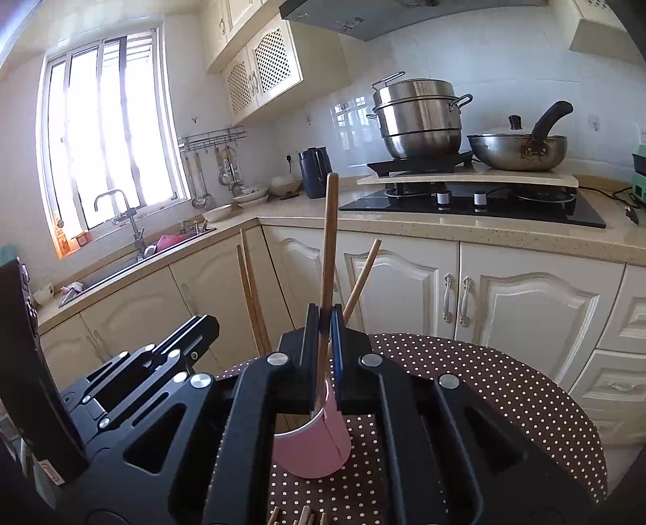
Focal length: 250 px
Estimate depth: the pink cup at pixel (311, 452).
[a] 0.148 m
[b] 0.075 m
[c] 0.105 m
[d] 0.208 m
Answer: a
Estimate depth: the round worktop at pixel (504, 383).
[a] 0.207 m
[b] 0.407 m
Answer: a
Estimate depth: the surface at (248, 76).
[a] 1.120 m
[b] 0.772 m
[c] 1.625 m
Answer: a
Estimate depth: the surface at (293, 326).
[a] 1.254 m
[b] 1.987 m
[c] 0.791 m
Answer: a
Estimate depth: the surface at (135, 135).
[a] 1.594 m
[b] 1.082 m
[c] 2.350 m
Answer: b
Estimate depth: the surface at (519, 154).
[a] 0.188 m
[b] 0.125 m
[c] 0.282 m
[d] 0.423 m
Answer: d
